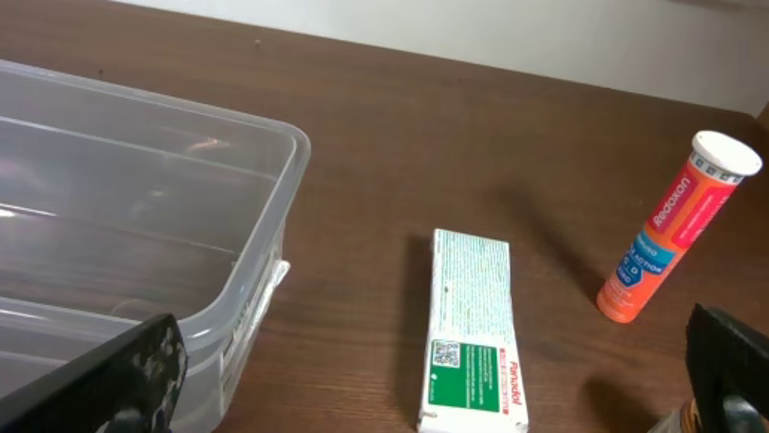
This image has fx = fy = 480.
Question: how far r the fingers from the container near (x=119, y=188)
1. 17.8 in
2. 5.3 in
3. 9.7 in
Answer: 3.

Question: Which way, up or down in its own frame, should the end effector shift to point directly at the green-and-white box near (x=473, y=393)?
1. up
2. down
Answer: 2.

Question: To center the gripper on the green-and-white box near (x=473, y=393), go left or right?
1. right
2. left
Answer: 1.

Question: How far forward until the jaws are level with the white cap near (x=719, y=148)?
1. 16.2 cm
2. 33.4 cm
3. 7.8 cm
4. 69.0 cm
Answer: 1.

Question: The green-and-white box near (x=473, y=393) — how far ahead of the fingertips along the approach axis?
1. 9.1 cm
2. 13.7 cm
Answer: 1.

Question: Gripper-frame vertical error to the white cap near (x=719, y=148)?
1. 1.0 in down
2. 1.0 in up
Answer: 1.

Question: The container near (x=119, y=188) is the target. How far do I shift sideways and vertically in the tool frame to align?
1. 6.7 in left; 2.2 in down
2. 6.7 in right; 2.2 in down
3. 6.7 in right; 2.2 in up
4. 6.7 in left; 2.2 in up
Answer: 1.

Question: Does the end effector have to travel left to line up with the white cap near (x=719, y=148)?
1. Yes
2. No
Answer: 2.

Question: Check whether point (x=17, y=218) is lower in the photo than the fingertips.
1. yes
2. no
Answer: 2.

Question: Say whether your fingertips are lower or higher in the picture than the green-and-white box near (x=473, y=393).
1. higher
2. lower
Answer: 1.

